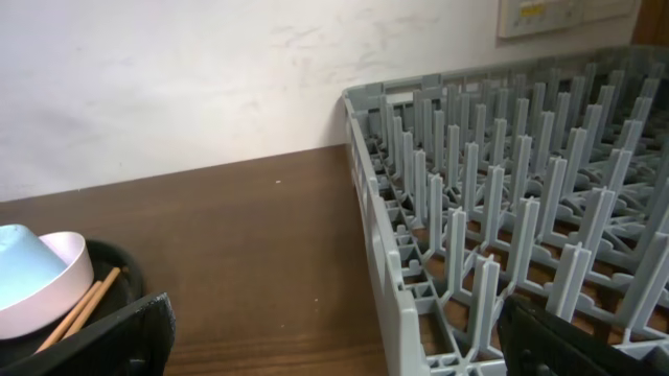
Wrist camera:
Prompt: Is the bowl at (33,312) closer to the image's right edge than to its left edge?
Response: No.

Prompt: If this photo were flipped top-to-bottom, on which side would the bowl at (33,312) appear, left or right?
Response: Left.

